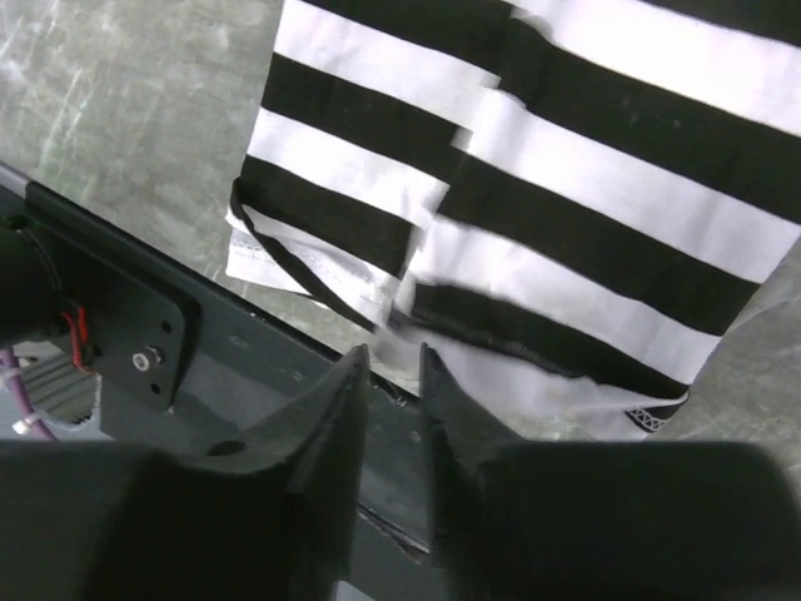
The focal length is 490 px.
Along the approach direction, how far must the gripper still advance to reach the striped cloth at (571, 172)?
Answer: About 5.2 centimetres, forward only.
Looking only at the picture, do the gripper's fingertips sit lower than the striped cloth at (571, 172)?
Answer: Yes.
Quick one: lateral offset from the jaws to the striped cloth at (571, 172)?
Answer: Should be 5.7 centimetres to the right.
